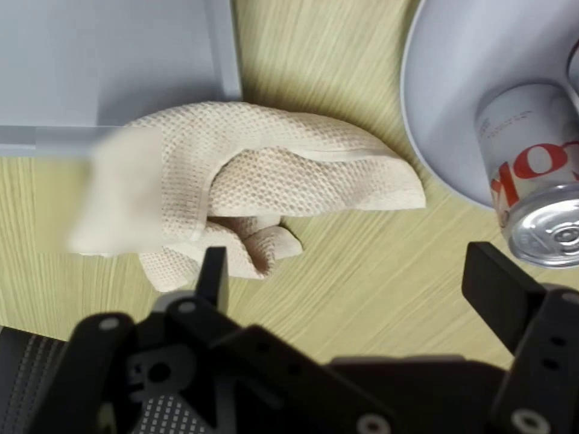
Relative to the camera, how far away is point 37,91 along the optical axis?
31.8 centimetres

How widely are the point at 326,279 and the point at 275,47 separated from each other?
0.833 feet

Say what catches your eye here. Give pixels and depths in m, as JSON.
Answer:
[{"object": "silver can", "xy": [543, 163], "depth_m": 0.234}]

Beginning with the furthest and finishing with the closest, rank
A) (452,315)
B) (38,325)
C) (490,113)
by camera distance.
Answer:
(38,325) > (452,315) > (490,113)

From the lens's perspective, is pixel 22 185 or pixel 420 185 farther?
pixel 22 185

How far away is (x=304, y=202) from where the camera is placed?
1.051 feet

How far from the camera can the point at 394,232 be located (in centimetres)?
40.2

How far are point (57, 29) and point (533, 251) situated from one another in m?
0.318

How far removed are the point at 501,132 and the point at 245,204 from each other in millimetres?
174

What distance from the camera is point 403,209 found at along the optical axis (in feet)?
1.246

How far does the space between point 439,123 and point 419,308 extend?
0.246 meters

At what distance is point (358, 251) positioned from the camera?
0.425m

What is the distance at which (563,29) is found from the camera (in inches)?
10.24

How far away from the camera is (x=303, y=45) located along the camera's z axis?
28.1cm

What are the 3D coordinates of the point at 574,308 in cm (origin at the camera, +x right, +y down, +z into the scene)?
(6.6, 2.1, 10.7)

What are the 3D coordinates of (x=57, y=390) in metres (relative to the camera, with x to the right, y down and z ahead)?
(-0.044, 0.033, 0.082)

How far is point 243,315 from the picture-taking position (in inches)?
20.93

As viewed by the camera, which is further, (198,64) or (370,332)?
(370,332)
